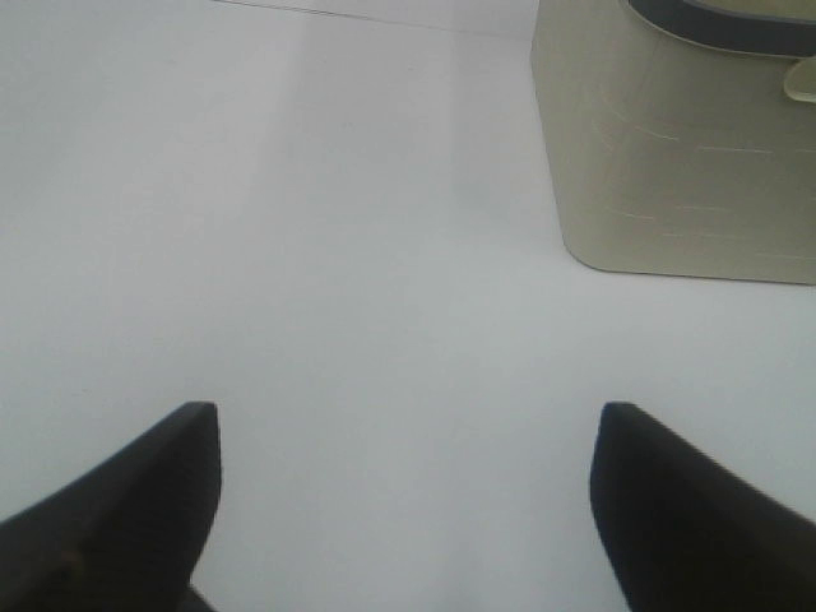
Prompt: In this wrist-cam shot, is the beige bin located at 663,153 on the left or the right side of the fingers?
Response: right

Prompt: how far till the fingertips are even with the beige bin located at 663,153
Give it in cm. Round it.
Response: approx. 25 cm

